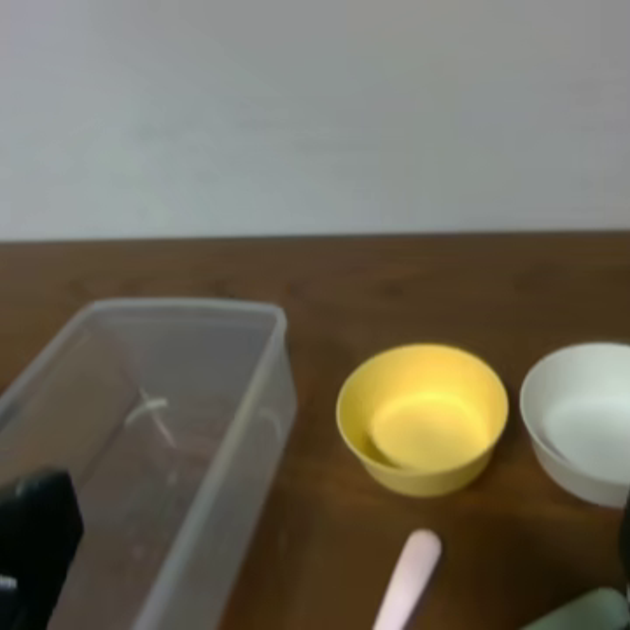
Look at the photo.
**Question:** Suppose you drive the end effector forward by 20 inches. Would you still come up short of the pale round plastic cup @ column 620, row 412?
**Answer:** No.

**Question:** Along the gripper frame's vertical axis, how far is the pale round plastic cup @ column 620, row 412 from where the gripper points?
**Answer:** 6.2 inches down.

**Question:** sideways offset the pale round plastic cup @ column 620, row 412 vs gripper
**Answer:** 7.7 inches to the right.

